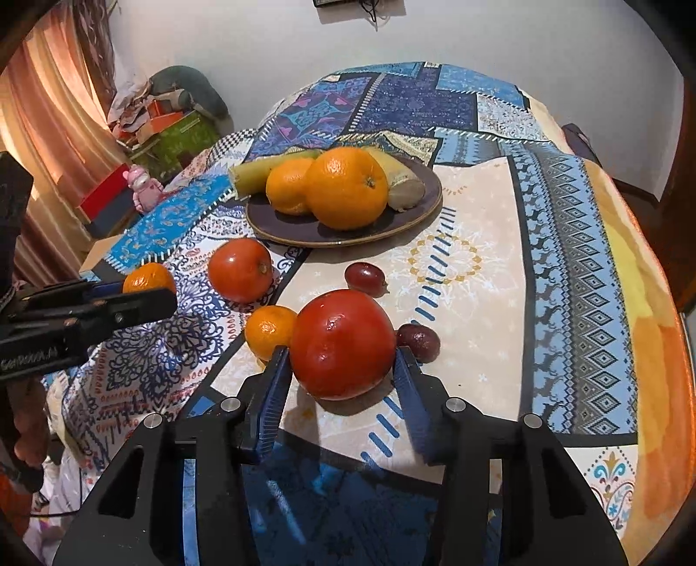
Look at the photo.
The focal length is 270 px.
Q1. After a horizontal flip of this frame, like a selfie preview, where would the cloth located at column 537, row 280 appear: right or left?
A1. left

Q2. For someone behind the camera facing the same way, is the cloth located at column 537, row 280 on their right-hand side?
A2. yes

